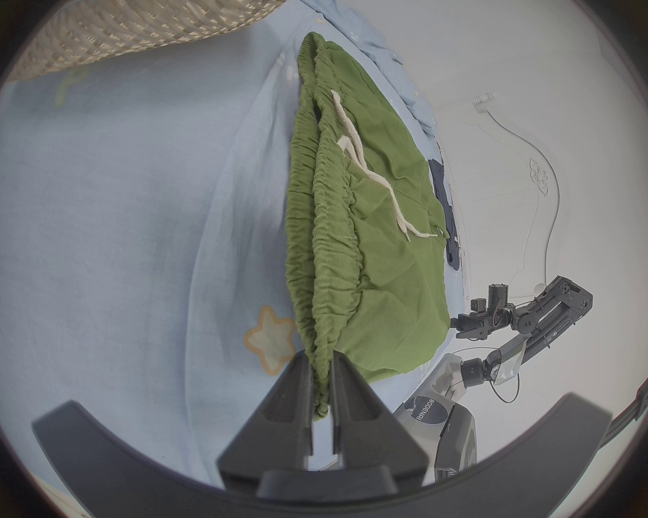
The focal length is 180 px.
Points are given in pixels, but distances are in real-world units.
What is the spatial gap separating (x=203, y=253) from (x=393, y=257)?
0.123 meters

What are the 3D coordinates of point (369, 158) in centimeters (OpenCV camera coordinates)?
(5.0, -10.9, 17.9)

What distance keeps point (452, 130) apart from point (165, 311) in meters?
1.558

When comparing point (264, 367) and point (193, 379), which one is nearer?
point (193, 379)

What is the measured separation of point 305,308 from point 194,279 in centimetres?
5.7

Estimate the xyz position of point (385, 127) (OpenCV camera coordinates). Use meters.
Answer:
(0.071, -0.151, 0.174)

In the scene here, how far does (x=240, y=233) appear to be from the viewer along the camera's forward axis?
94 mm

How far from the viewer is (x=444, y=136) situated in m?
0.956

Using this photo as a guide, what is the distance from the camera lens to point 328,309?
0.287 ft

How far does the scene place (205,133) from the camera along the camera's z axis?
0.264ft

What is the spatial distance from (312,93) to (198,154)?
4.46 inches

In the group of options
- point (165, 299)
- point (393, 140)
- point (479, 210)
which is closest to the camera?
point (165, 299)

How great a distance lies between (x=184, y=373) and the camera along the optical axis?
6.2 cm

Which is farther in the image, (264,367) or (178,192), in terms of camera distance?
(264,367)

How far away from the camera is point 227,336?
0.267 ft

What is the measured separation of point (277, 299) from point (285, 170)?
89 millimetres

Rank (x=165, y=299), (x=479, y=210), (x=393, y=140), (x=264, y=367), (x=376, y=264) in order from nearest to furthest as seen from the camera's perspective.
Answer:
(x=165, y=299) → (x=264, y=367) → (x=376, y=264) → (x=393, y=140) → (x=479, y=210)

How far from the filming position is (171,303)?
2.56 inches

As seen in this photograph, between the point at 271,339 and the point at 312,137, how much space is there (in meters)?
0.136

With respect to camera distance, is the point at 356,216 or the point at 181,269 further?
the point at 356,216

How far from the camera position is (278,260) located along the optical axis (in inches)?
4.30

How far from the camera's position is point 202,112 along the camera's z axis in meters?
0.078

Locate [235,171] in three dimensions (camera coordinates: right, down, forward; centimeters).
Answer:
(-5.2, -5.2, 9.3)
